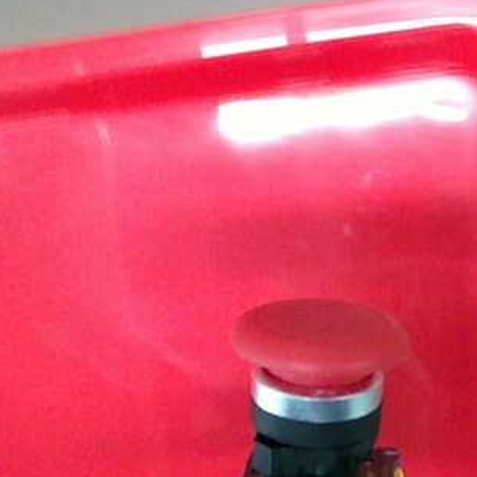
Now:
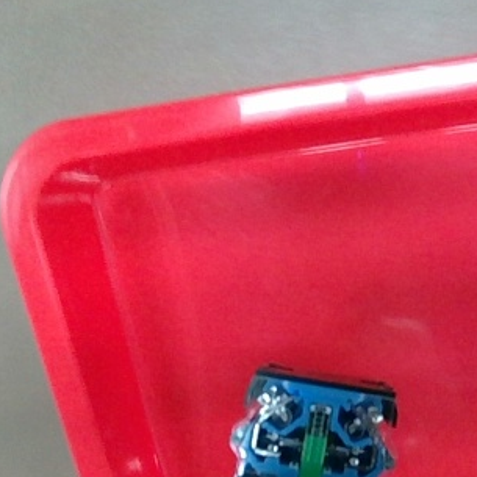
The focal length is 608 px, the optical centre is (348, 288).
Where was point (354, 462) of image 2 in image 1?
moved
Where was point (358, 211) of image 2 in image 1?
[56, 186]
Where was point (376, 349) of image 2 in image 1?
[83, 321]
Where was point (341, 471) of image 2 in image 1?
moved
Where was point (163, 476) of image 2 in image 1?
out of view
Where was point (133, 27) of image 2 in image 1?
out of view
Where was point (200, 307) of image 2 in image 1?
out of view
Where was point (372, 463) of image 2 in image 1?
moved
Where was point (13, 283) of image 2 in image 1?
out of view
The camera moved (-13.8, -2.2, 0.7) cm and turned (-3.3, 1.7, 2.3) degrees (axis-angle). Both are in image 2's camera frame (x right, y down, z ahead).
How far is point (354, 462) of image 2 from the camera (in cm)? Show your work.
Match in image 1: it moved, so can't triangulate
Depth by eye ~ 14.0 cm
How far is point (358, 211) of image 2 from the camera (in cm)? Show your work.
Match in image 1: (56, 186)
Lens distortion: small
Corrected for the turn = (56, 186) rotated by (3.3, -1.7, -2.3) degrees = (25, 160)
Shift in x = 25 - 358 = -333 px
Pixels from centre = 25 - 348 = -323 px
Depth = (focal length * move right - pixels from centre * move ahead) / shift = (608 * (-13.8) - (-323) * 0.7) / (-333) = (-8390.4 - (-226.1)) / (-333) = -8164.3 / (-333) = 24.5 cm
